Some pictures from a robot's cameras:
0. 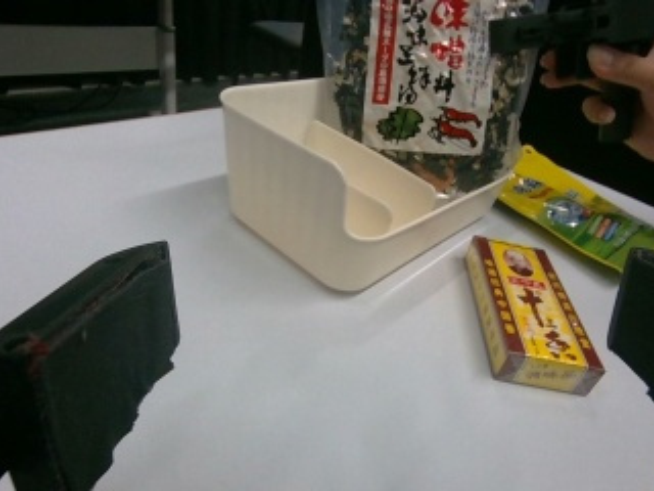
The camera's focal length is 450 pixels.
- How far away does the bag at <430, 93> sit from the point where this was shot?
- 33.9 cm or so.
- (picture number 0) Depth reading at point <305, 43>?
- 152.0 cm or so.
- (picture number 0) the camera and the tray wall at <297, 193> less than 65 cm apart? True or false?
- True
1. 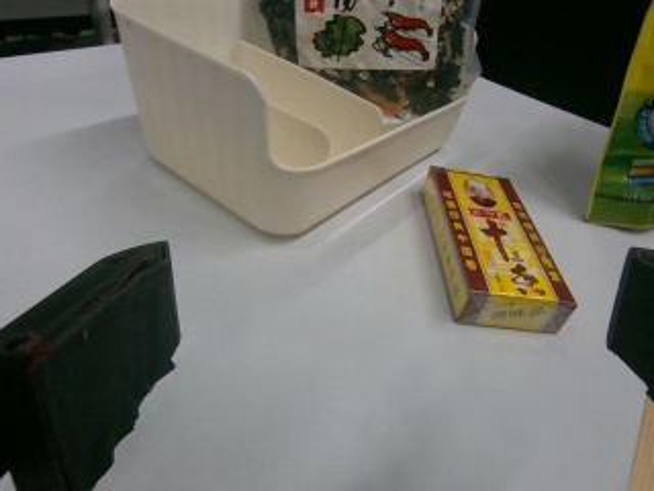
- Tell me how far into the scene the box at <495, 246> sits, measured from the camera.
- The box at <495, 246> sits about 23.9 cm away.
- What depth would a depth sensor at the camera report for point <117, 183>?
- Somewhere near 26.9 cm.
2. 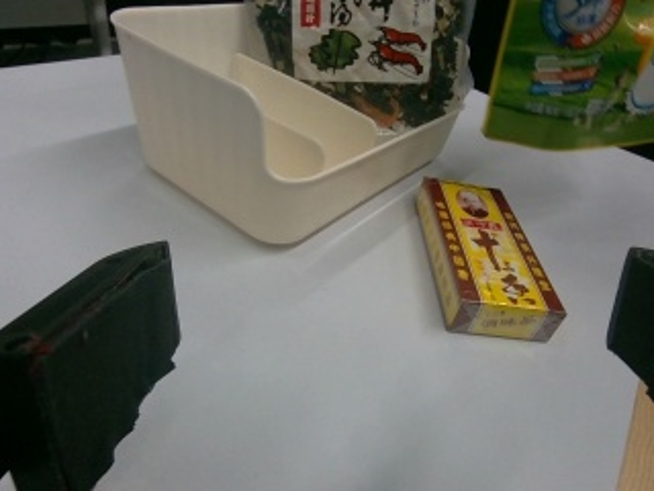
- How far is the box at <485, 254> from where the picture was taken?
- Roughly 24.6 cm.
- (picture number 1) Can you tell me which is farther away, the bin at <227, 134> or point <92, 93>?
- Point <92, 93> is farther.
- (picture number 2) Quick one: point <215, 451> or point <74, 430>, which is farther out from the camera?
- My answer is point <215, 451>.
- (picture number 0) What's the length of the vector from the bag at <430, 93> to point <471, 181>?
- Approximately 8.2 cm.
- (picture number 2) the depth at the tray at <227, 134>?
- Looks like 21.7 cm.
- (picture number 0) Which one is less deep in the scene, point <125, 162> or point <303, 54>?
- Point <125, 162> is closer to the camera.
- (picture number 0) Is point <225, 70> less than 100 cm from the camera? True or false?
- False
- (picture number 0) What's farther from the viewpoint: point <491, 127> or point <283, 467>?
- Farther: point <491, 127>
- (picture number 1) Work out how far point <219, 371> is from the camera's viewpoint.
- I'd estimate 18.4 cm.
